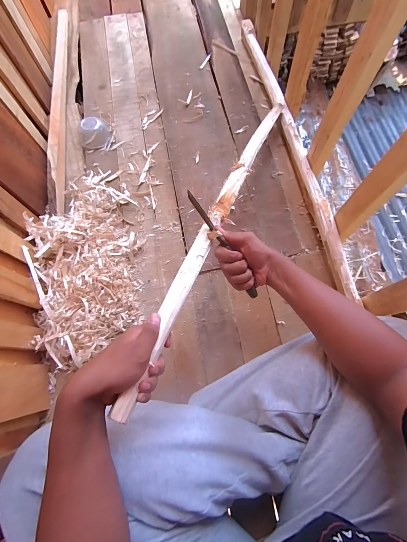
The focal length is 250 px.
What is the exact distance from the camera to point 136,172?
0.710m

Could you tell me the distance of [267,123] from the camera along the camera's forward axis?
0.647 metres

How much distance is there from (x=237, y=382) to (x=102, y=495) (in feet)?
0.865

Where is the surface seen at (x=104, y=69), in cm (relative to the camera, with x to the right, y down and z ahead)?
(-33.8, -68.4, 88.8)

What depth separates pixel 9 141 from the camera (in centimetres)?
58.8

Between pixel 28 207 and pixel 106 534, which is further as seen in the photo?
pixel 28 207

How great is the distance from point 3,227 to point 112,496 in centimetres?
51.3

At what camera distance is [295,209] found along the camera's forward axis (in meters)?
0.663

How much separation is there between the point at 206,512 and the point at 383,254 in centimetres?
122.6

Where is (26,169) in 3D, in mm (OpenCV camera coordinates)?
(-441, -253, 641)

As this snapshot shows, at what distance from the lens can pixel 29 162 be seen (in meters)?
0.656

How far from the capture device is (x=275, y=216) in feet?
2.124

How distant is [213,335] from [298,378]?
218 millimetres

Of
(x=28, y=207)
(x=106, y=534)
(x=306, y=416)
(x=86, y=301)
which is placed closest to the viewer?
(x=106, y=534)

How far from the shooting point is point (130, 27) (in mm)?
962

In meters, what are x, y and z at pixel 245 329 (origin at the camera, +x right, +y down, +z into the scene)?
(0.096, 0.134, 0.573)

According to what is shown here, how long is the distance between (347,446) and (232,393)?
0.184 meters

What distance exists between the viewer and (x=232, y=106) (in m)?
0.782

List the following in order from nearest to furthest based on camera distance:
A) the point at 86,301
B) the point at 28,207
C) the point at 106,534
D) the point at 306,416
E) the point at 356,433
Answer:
the point at 106,534 → the point at 356,433 → the point at 306,416 → the point at 86,301 → the point at 28,207

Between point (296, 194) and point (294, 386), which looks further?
point (296, 194)

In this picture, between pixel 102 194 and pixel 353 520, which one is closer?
pixel 353 520

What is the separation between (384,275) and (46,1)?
1.734m

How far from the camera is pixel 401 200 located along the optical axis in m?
1.206
